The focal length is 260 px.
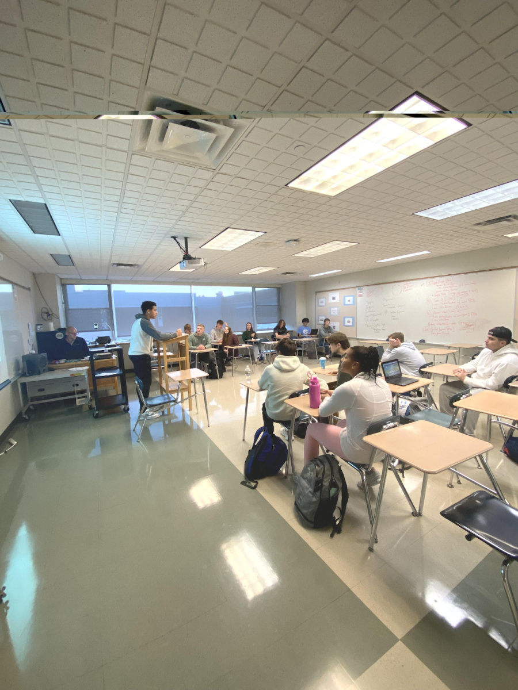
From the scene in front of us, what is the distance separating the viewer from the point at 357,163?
211 centimetres

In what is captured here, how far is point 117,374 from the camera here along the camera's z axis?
4.40m

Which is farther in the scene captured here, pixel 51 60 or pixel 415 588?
pixel 415 588

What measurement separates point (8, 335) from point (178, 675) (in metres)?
4.61

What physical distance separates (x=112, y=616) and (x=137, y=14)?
267 cm

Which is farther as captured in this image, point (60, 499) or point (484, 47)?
point (60, 499)

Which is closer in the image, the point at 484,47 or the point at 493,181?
the point at 484,47

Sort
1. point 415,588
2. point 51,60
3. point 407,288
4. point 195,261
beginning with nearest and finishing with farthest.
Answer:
point 51,60 < point 415,588 < point 195,261 < point 407,288

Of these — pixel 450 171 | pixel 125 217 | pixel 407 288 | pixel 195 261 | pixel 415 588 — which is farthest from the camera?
pixel 407 288

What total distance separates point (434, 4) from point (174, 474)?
3404 millimetres

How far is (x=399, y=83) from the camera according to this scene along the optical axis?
1.21 meters

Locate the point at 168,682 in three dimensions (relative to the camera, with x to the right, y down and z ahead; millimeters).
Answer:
(-392, 1470, 1134)

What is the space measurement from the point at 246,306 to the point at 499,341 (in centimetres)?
789

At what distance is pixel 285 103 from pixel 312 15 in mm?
387

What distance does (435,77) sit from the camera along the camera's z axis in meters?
1.19

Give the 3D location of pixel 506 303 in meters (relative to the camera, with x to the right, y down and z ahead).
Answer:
(5.01, -0.83, 5.27)

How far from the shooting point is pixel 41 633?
1332mm

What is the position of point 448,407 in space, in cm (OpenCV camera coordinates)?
(263, 87, 361)

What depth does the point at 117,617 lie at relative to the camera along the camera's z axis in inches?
54.9

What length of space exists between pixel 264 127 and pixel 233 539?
8.98ft

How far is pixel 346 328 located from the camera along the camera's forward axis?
8.78 metres

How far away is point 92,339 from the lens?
24.5ft

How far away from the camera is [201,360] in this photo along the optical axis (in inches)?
259
